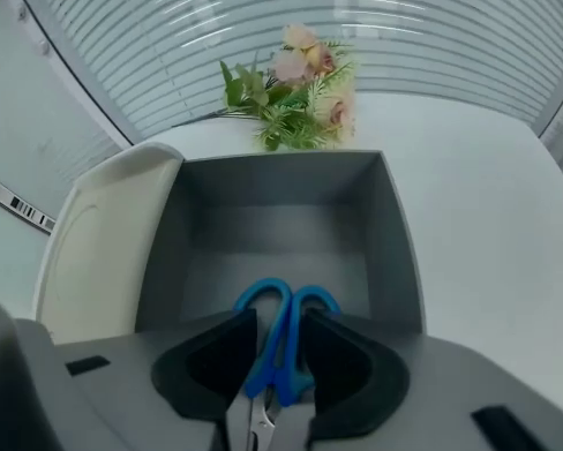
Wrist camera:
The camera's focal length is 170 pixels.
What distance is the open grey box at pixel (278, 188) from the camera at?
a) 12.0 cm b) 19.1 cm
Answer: a
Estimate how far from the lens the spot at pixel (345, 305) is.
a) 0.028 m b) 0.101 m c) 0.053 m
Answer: b
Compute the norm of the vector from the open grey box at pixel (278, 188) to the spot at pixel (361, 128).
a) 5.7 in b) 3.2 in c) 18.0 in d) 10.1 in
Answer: a
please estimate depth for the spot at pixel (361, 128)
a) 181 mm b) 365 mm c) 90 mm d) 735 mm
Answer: a
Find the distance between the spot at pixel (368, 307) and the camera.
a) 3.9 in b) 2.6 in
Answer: a
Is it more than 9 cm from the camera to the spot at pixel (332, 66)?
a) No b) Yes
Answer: b
